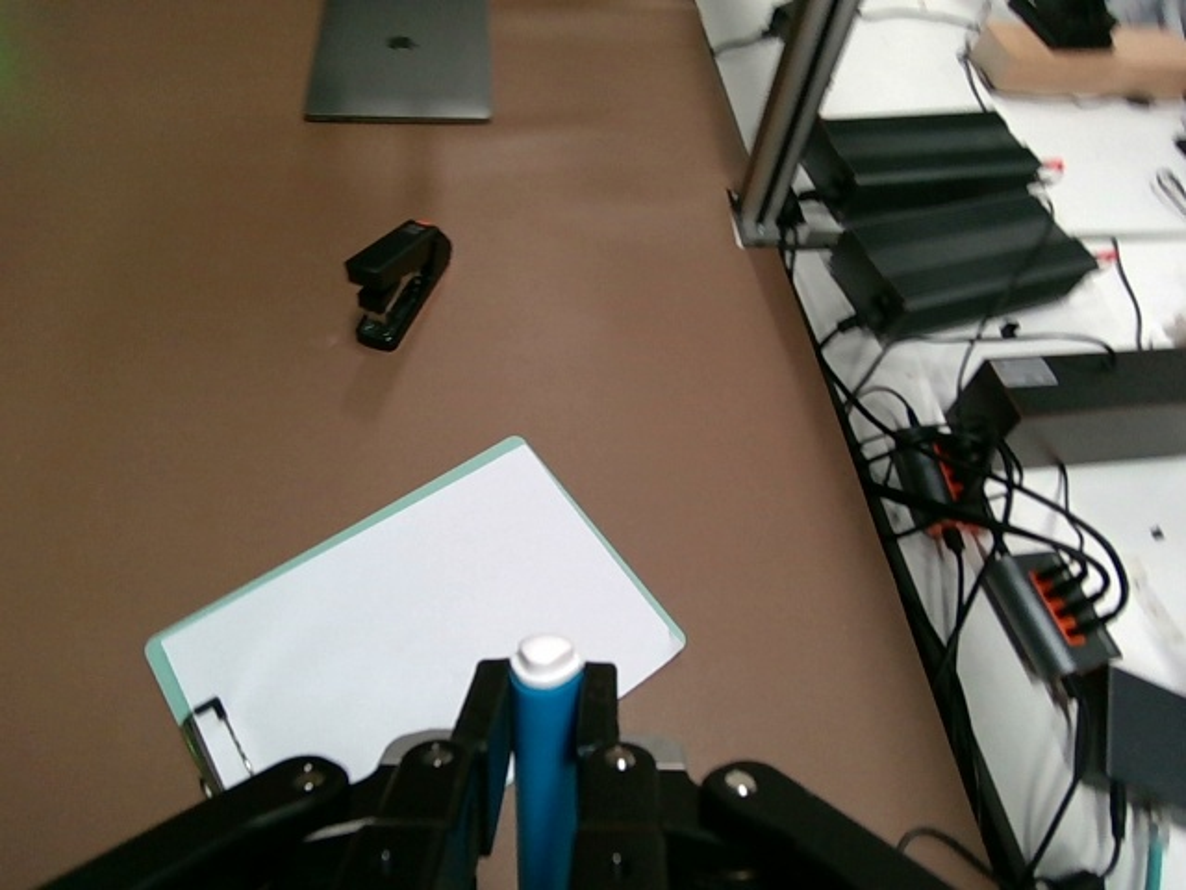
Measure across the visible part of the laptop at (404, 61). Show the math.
Real size ≈ 21.2 cm
Edges: (314, 61), (490, 61)
Size in pixels = 490 - 314 = 176 px
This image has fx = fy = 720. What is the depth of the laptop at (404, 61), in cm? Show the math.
Depth = focal length · real size / size in pixels = 720 · 21.2 / 176 = 86.7 cm
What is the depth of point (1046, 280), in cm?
72.1
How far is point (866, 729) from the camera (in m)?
0.50
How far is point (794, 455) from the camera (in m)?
0.62
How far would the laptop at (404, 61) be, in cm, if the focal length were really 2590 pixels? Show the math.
Depth = focal length · real size / size in pixels = 2590 · 21.2 / 176 = 312.0 cm
